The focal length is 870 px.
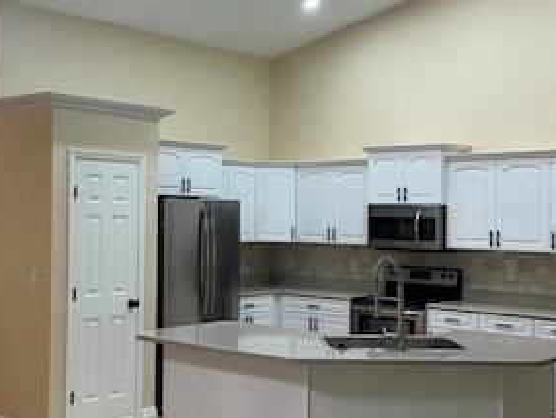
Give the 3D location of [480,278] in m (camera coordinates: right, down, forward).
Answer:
(1.69, 0.58, 7.36)

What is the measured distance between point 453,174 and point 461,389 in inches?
116

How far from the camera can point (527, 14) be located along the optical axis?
23.4 feet

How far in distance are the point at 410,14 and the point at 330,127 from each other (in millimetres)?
1340

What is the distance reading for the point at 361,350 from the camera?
4.55 meters

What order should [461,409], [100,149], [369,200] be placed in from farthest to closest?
[369,200] > [100,149] > [461,409]

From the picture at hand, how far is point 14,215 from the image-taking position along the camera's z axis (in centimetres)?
624

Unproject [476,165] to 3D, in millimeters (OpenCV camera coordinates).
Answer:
(1573, -349, 6977)

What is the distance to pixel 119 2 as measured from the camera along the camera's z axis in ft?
23.1

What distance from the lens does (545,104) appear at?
23.1ft

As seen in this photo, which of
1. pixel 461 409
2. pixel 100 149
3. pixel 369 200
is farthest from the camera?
pixel 369 200

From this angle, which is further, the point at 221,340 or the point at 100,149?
the point at 100,149

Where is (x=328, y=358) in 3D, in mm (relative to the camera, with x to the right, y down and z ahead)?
(247, 735, 4303)

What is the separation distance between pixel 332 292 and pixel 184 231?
1.93m

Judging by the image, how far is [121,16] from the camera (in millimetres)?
7353

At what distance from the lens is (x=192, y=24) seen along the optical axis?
7.80 m

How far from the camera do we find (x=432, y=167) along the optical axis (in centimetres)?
720

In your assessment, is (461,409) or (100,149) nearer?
(461,409)

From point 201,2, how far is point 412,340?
12.5ft

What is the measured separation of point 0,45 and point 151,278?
2131 mm

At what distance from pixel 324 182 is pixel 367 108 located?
0.82 metres

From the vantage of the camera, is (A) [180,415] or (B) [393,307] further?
(B) [393,307]

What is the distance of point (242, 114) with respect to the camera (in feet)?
28.7
